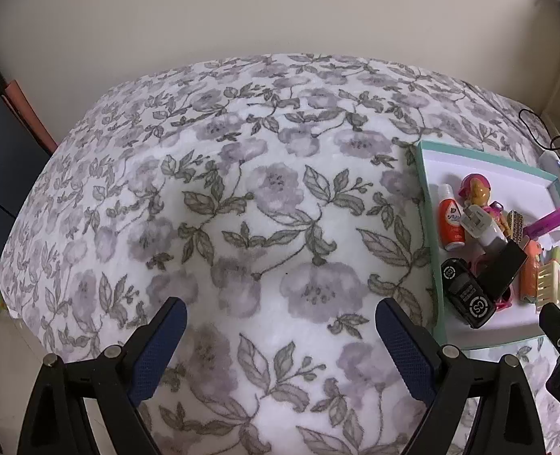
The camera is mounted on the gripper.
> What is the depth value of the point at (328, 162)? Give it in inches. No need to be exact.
It's 11 in away.
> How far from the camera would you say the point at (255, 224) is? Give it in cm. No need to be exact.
Looks like 26 cm.
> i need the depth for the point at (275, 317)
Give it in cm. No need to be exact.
Around 21 cm.
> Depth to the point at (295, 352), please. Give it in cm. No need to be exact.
Maybe 19 cm.
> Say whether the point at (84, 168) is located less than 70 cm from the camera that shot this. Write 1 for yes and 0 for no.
1
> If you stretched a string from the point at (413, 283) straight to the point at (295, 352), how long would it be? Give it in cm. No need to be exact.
13 cm
